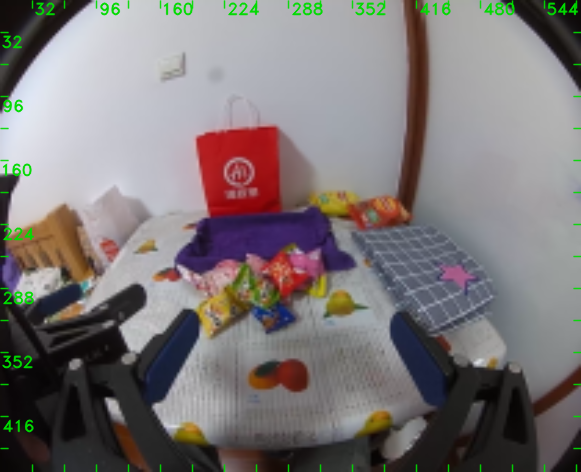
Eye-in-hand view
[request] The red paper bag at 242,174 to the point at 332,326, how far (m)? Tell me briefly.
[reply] Around 0.46m, point to point.
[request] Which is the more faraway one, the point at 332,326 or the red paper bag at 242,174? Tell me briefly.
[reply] My answer is the red paper bag at 242,174.
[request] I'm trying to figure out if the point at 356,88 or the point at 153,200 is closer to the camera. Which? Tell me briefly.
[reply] The point at 356,88, it seems.
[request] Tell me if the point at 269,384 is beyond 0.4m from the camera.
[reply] No
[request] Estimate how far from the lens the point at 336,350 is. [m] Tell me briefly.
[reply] Estimated at 0.31m.
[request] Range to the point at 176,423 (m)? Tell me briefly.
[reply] It's roughly 0.20m from the lens.
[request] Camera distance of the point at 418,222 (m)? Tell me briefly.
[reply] The camera is 0.75m from the point at 418,222.
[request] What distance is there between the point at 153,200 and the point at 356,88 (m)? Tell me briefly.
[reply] approx 0.81m
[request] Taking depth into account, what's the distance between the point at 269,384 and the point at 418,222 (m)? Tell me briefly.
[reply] roughly 0.76m
